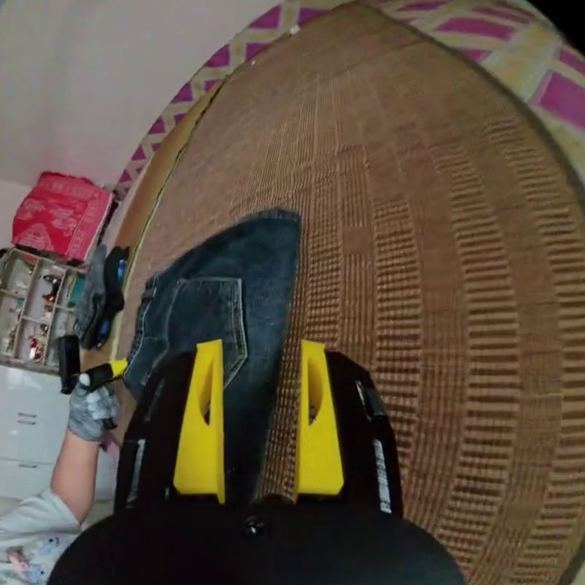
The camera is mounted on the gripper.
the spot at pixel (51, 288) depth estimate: 2.44 m
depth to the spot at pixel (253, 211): 0.43 m
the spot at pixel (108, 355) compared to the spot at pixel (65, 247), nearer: The spot at pixel (108, 355)
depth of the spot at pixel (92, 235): 2.59 m
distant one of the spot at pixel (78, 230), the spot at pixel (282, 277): The spot at pixel (78, 230)
